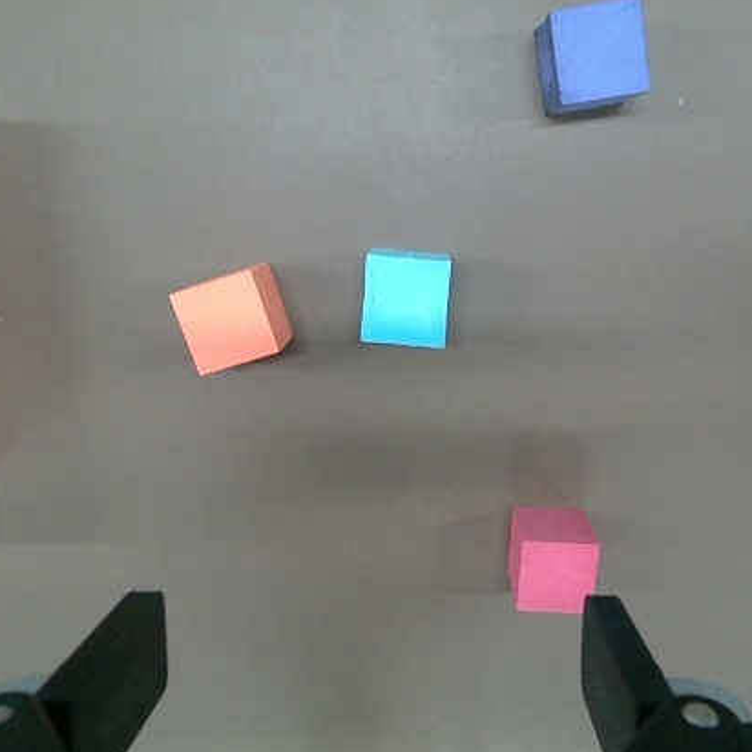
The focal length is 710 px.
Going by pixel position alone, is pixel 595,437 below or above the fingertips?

above

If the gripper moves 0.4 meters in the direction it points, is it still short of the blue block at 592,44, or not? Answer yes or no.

no

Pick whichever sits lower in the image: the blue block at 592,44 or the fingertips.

the fingertips

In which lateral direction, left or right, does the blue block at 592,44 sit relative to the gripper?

right

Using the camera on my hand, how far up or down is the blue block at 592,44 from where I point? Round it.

0.23 meters up

